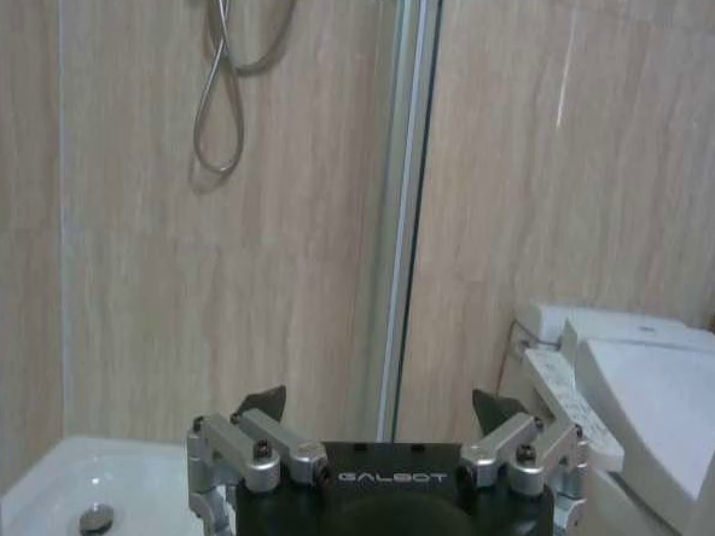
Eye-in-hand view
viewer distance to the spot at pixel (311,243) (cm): 110.4
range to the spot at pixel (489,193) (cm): 113.6
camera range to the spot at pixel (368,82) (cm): 106.7
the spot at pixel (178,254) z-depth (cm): 108.3
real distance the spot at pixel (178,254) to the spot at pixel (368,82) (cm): 62.8
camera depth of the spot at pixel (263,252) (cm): 109.9
